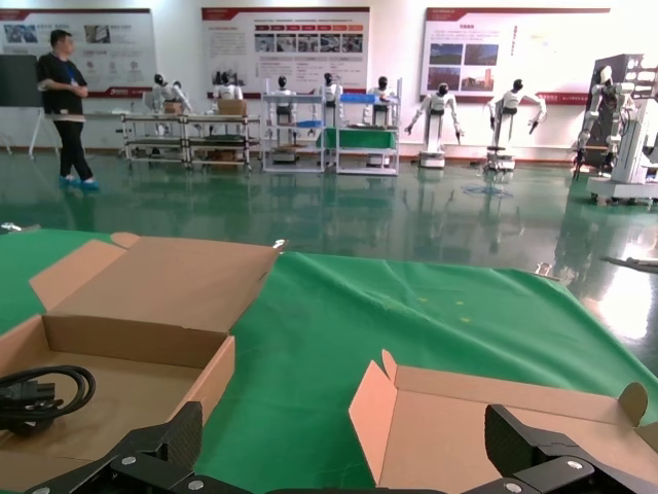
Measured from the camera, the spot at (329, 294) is 68 centimeters away.
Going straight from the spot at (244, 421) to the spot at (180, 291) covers 20 centimeters.
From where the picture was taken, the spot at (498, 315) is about 62 centimeters away.
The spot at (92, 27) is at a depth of 578 centimeters.
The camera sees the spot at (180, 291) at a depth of 53 centimeters.
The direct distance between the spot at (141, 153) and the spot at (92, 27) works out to 190 centimeters.
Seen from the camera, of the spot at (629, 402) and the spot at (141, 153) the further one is the spot at (141, 153).
